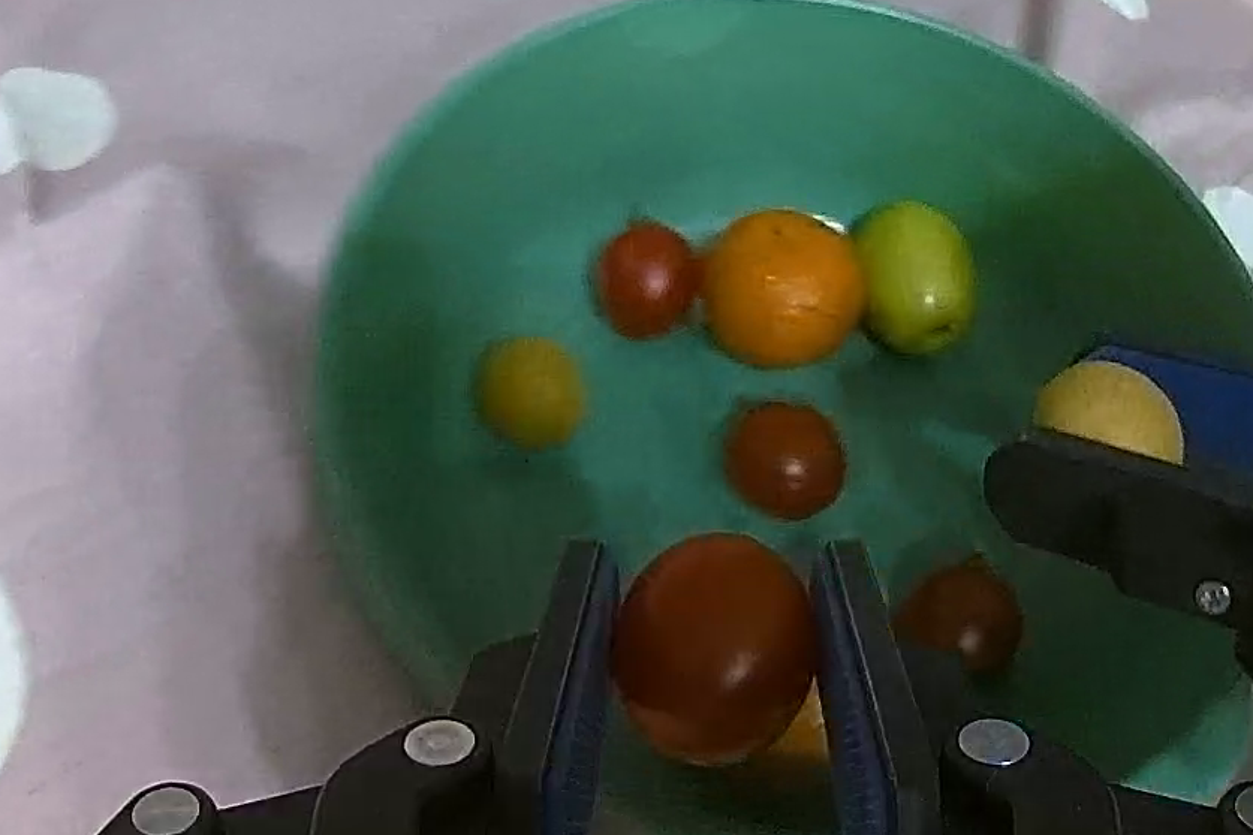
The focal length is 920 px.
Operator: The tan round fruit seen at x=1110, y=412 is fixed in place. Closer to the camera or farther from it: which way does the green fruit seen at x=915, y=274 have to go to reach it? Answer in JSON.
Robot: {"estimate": "closer"}
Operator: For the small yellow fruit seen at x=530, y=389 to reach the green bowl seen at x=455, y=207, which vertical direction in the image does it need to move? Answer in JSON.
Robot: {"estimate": "up"}
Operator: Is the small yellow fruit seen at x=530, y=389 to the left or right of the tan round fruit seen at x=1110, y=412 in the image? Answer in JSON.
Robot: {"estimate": "left"}
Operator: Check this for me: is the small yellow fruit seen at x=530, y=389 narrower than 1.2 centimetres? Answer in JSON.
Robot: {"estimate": false}
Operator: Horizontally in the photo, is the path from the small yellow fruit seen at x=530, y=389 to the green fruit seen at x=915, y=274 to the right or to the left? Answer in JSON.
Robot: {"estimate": "right"}
